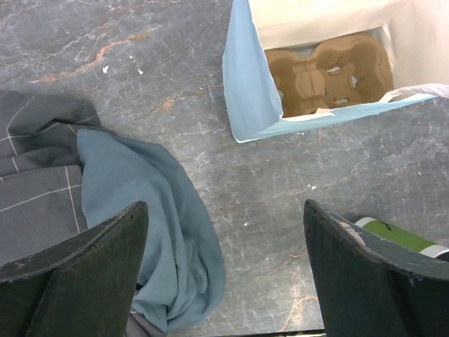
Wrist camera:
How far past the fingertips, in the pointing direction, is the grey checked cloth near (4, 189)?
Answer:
around 11.3 cm
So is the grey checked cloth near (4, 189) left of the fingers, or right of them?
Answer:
left
